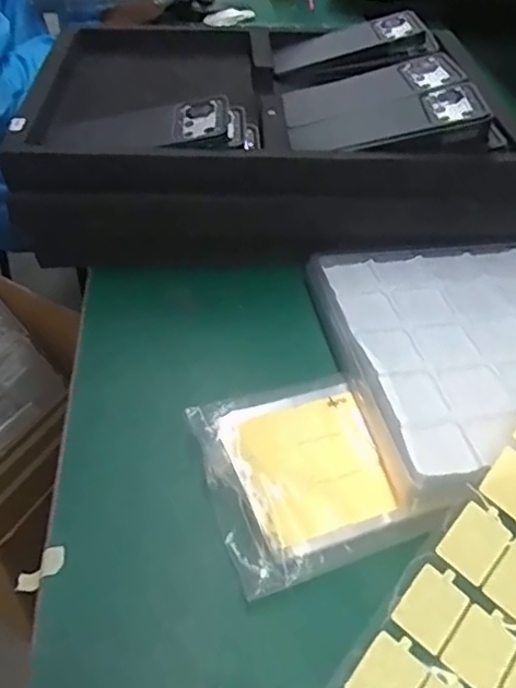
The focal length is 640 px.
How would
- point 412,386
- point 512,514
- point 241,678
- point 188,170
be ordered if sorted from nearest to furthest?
point 241,678
point 512,514
point 412,386
point 188,170

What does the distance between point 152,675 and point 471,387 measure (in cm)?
25.6

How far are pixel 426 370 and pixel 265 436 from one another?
0.123 meters

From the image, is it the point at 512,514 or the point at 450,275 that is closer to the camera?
the point at 512,514

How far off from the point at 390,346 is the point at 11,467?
0.524 meters

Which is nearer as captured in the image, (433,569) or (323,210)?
(433,569)

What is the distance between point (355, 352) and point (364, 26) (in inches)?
15.70

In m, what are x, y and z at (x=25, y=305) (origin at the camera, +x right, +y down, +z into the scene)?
(-0.377, -0.064, 1.016)

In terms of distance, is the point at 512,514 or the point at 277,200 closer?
the point at 512,514

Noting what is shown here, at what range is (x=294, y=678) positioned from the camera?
328mm

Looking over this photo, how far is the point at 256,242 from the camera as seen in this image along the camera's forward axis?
52.8 centimetres

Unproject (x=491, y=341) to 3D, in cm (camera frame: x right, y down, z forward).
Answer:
(16.5, -0.3, 45.9)

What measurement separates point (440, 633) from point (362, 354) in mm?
178

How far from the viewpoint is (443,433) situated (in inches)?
15.69

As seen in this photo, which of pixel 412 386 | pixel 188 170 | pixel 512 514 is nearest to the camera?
pixel 512 514

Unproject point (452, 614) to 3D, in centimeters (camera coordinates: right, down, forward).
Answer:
(9.9, 13.8, 34.6)

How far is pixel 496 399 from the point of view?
0.420m

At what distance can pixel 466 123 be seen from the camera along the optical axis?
48.3cm

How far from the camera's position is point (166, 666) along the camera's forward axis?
327mm

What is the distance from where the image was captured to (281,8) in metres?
1.053

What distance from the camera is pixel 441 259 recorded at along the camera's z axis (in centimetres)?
53.0

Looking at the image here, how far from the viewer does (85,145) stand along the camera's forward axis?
482 millimetres

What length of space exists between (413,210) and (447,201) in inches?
1.05
